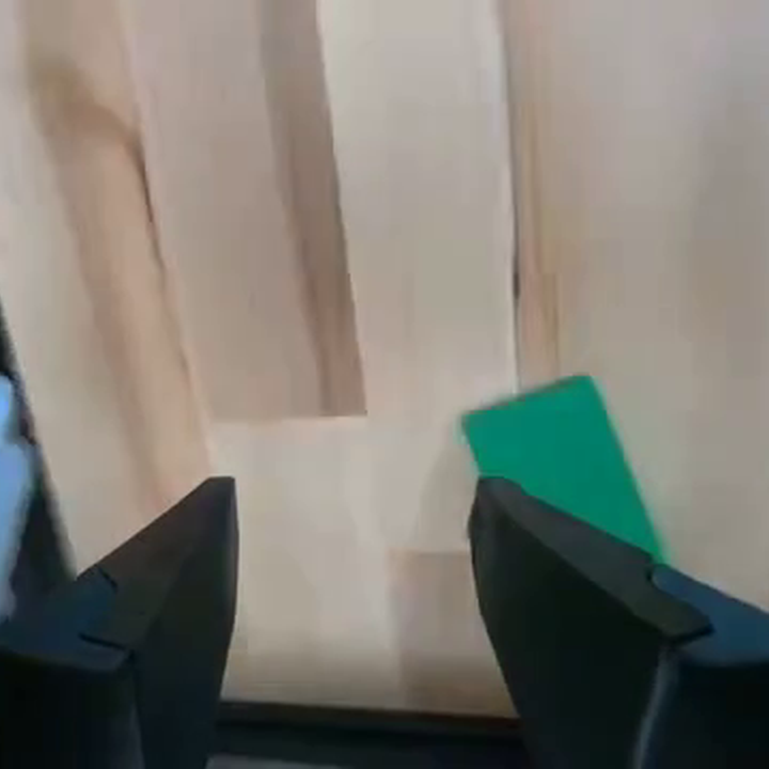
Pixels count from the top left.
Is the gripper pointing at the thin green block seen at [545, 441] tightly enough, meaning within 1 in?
no

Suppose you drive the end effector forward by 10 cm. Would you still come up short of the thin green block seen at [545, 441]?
no

